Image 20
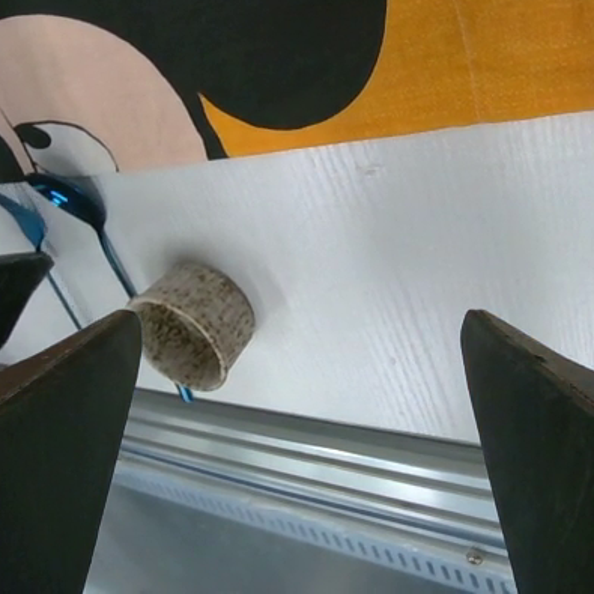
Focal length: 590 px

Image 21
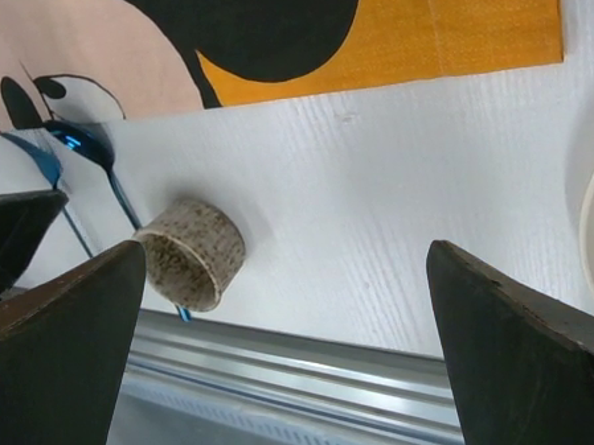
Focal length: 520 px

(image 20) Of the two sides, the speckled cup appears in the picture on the left.
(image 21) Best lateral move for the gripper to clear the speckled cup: right.
